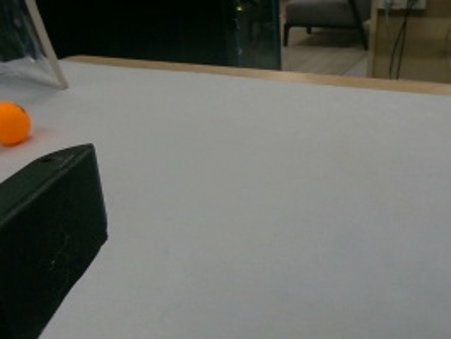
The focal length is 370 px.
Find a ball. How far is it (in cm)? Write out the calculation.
Location: (5, 125)
Opposite edges: (6, 101), (6, 145)
Size in the image = 145 - 101 = 44 px
Actual size ≈ 4.2 cm
Distance from the camera = focal length * actual size / size in the image = 370 * 4.2 / 44 = 35.3 cm
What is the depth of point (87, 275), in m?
0.20
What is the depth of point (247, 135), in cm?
33.5
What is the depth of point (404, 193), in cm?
24.1
